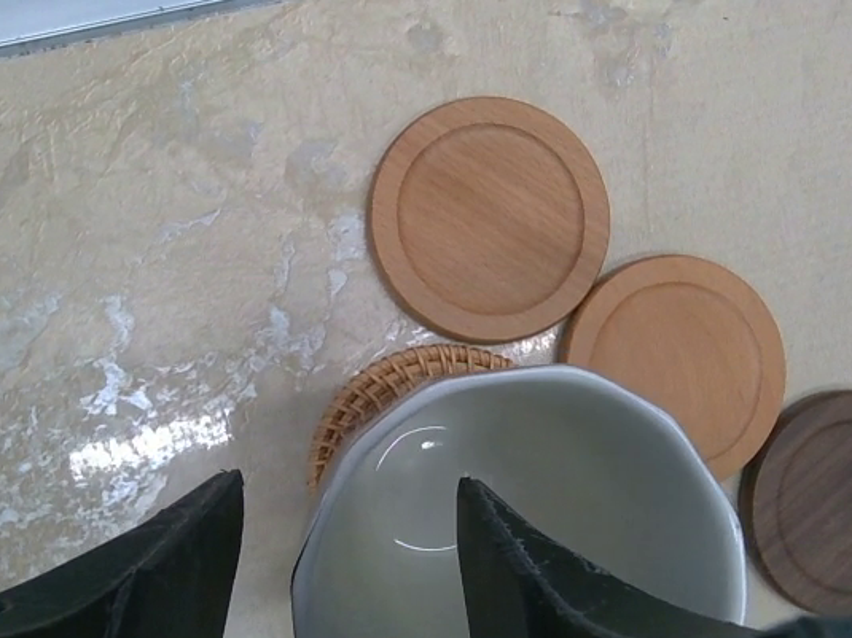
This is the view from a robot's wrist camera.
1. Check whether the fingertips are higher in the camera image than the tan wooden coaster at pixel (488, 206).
No.
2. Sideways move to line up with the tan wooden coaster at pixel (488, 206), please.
Estimate: 4.7 centimetres right.
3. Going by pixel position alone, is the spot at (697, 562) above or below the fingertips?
The spot at (697, 562) appears below the fingertips in the image.
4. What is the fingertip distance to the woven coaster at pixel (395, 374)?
Estimated at 8.2 centimetres.
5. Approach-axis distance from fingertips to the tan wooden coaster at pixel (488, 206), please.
11.9 centimetres ahead.
